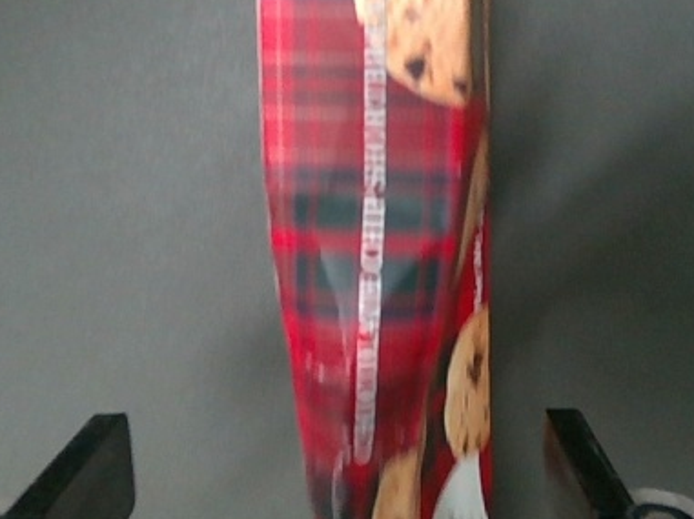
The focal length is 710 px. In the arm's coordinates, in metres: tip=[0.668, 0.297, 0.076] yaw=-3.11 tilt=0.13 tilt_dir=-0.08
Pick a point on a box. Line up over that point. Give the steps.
Box: pixel (376, 254)
Going straight down, the gripper lands at: (331, 414)
Gap right in the image ≈ 0.011 m
Gap up in the image ≈ 0.040 m
Image right, in the arm's axes = (cos(yaw), sin(yaw)) = (cos(-3.11), sin(-3.11)) = (-1.000, -0.032)
Image up, in the arm's axes = (-sin(yaw), cos(yaw)) = (0.032, -1.000)
Move = gap right × image right + gap up × image up = 0.011 × (-1.000, -0.032) + 0.040 × (0.032, -1.000) = (-0.010, -0.040) m
Target = tip + move = (0.668, 0.297) + (-0.010, -0.040) = (0.658, 0.257) m
Length of the move = √((-0.010)² + (-0.040)²) = 0.041 m
Already lined up (within 0.02 m)? 0.041 ≥ 0.02, so no
